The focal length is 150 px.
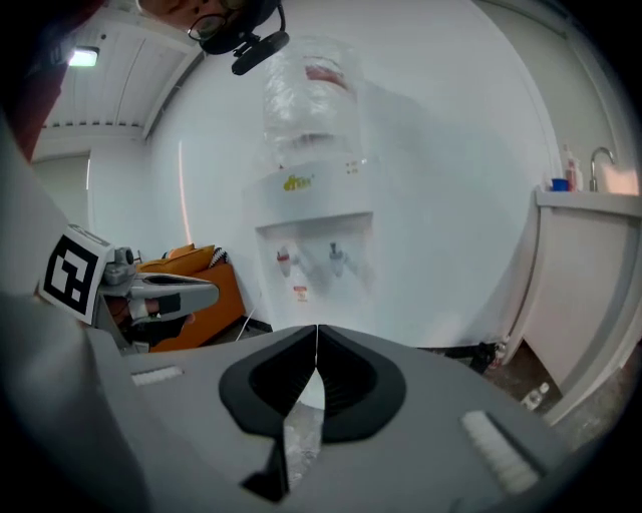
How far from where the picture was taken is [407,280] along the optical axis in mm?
532

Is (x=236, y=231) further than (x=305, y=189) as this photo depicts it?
Yes

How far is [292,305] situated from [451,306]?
615mm

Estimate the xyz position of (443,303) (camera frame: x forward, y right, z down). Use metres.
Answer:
(0.486, 0.499, 0.206)

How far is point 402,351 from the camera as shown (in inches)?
2.63

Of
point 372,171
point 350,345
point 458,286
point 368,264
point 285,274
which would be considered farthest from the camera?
point 458,286

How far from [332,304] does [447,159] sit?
0.603 metres

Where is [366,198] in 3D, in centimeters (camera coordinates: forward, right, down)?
(24.9, 8.4, -9.1)

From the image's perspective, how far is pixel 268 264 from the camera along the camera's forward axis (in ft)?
1.157

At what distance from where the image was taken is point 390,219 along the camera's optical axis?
1.690 ft

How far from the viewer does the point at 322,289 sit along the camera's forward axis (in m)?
0.337

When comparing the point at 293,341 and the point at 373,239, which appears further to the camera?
the point at 373,239

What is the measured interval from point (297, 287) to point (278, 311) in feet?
0.311

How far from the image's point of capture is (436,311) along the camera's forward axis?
504 mm

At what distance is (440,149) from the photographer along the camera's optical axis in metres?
0.381

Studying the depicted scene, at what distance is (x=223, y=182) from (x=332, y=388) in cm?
108.4

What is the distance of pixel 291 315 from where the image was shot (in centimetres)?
38.2

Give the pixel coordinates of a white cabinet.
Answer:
[592,282]
